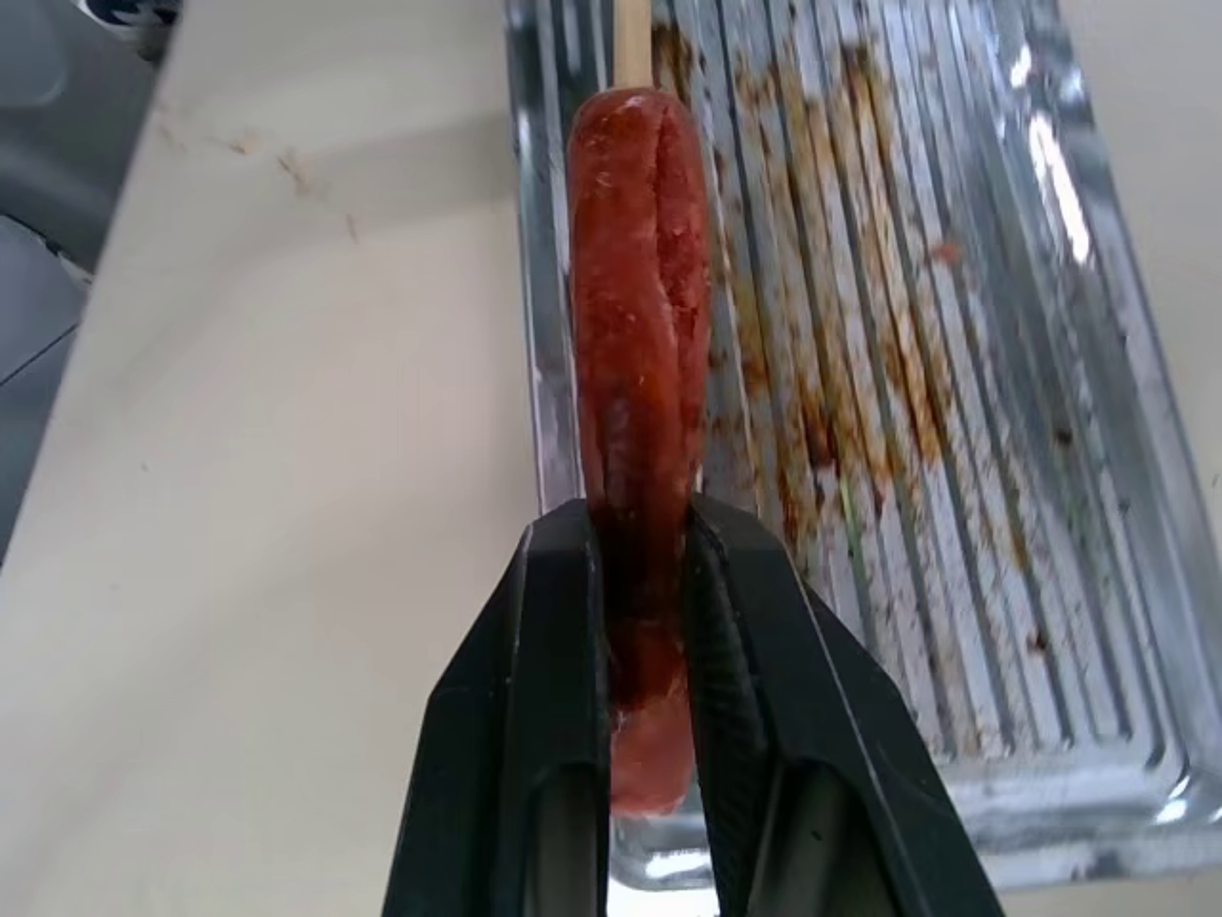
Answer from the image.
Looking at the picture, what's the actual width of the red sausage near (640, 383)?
15 mm.
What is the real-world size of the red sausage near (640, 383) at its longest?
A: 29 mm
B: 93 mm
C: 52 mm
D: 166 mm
B
